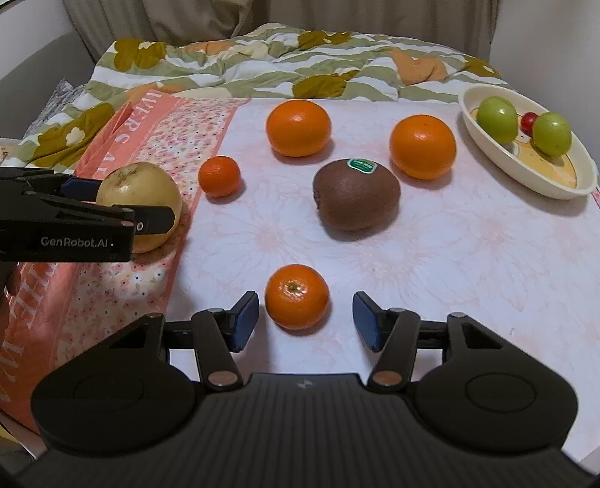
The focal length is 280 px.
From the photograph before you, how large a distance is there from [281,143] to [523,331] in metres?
0.244

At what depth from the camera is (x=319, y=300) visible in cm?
14.9

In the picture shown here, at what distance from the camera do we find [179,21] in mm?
947

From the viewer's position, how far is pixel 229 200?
8.96 inches

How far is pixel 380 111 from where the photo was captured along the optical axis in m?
0.291

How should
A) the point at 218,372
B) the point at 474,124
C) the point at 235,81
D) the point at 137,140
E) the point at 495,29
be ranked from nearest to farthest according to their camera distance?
the point at 218,372 → the point at 474,124 → the point at 137,140 → the point at 235,81 → the point at 495,29

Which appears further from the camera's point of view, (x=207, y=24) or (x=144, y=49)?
(x=207, y=24)

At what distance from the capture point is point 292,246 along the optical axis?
0.198 meters

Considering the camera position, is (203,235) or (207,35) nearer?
(203,235)

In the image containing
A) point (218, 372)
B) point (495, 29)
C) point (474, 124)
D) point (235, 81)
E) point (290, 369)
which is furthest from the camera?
point (495, 29)

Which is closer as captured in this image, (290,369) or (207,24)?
(290,369)

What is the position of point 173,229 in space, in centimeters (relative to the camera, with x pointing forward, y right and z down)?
(19.7, -9.9, -0.1)

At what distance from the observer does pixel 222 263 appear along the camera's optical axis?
0.635 ft

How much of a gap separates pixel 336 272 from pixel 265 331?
59mm

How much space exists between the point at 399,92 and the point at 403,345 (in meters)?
0.771

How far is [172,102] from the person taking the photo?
0.365 meters

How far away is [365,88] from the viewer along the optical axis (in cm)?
58.8

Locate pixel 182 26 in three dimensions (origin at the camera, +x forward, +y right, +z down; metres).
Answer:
(0.973, -0.571, -0.964)

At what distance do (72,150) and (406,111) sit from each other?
0.921 meters

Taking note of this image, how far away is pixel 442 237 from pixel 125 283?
24.8 cm

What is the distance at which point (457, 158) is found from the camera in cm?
24.1

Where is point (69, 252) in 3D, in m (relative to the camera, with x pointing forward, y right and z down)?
(0.087, -0.099, 0.009)
